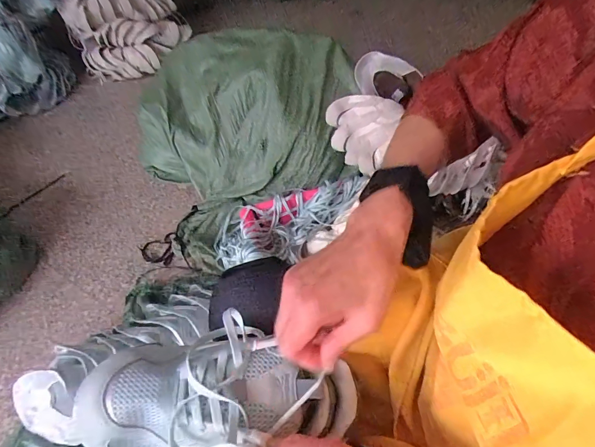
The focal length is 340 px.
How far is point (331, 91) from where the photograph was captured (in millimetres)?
892

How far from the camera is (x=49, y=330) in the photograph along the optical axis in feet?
2.721

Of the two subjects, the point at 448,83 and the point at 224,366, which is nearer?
the point at 224,366

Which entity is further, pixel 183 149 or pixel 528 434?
pixel 183 149

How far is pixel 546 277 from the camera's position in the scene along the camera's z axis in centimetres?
21.4

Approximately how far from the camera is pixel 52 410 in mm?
714

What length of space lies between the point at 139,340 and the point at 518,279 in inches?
25.92

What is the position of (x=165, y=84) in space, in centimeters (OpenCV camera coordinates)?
(-35.3, -36.9, 91.0)

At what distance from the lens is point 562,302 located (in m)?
0.198

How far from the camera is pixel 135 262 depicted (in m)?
0.925

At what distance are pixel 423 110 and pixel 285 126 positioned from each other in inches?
21.82

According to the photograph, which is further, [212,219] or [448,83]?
[212,219]

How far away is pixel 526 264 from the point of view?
233 mm

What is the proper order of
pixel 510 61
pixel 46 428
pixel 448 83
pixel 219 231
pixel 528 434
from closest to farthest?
pixel 528 434
pixel 510 61
pixel 448 83
pixel 46 428
pixel 219 231

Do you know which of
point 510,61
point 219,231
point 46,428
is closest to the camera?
point 510,61

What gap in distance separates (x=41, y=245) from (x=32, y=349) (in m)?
0.299

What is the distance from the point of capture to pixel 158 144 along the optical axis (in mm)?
1021

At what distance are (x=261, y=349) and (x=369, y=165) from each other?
63.3cm

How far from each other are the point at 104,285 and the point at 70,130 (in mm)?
554

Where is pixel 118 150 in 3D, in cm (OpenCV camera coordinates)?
(-61.1, -25.1, 116.8)

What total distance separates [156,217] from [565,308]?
39.70 inches

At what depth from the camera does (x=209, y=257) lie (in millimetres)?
893

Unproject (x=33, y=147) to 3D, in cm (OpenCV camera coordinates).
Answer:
(-85.9, -24.6, 111.2)
